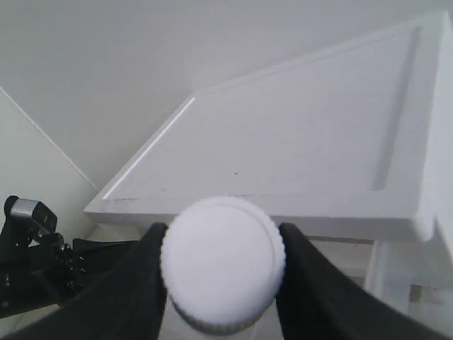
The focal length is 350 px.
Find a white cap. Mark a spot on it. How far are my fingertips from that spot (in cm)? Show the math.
Where the fingertips would meet: pixel (224, 246), depth ≈ 12.0 cm
White cap: pixel (222, 262), depth ≈ 9.6 cm
Forward = object depth - fingertip depth = 9.6 - 12.0 = -2.4 cm
Right of the fingertips ≈ 0.0 cm
Down from the fingertips ≈ -0.2 cm
Straight-line distance = √(forward² + right² + down²) = √((-2.4)² + 0.0² + (-0.2)²) = 2.4 cm
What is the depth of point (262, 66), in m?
0.465
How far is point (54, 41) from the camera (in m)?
0.608
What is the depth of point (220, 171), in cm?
30.7
